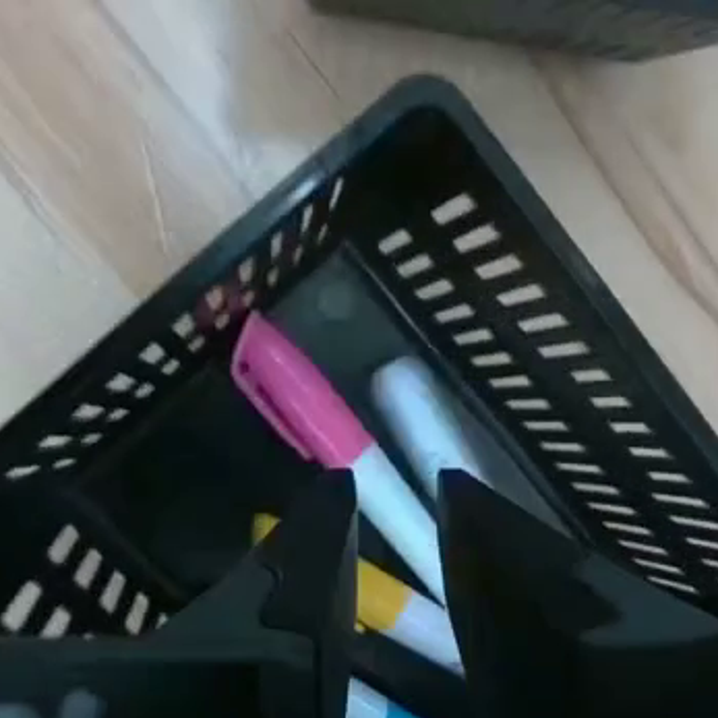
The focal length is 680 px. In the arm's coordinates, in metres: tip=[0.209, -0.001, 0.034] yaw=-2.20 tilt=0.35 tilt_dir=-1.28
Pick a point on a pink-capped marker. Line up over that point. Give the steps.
Pink-capped marker: pixel (330, 447)
Spot straight below the gripper: (345, 448)
Error right in the picture: about -0.004 m
Error up in the picture: about 0.000 m
Picture right, in the arm's axes = (cos(yaw), sin(yaw)) = (cos(-2.20), sin(-2.20)) = (-0.589, -0.808)
Picture up, in the arm's axes = (-sin(yaw), cos(yaw)) = (0.808, -0.589)
Move = error right * picture right + error up * picture up = -0.004 * (-0.589, -0.808) + 0.000 * (0.808, -0.589) = (0.002, 0.003) m
New position = tip + move = (0.209, -0.001) + (0.002, 0.003) = (0.211, 0.002) m
Distance to move = sqrt(0.002^2 + 0.003^2) = 0.004 m
Lined up to begin with (within 0.02 m)? 0.004 < 0.02, so yes
